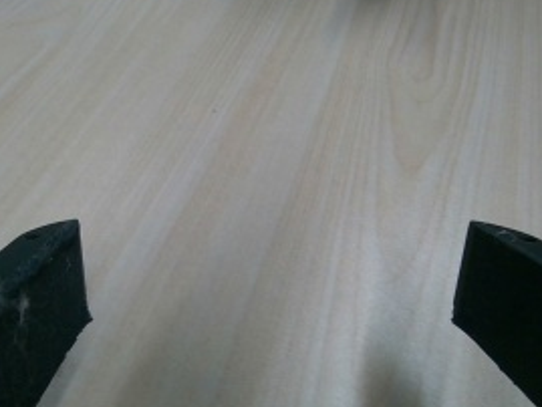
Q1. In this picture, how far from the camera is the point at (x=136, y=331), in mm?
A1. Close to 116 millimetres.

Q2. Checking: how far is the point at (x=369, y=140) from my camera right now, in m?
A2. Looks like 0.166 metres.

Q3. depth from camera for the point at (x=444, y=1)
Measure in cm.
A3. I'd say 22.8 centimetres.

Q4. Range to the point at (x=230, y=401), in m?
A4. Roughly 0.108 metres.

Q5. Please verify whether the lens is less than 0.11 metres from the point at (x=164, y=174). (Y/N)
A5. N

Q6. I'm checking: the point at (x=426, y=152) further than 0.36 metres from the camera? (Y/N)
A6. N

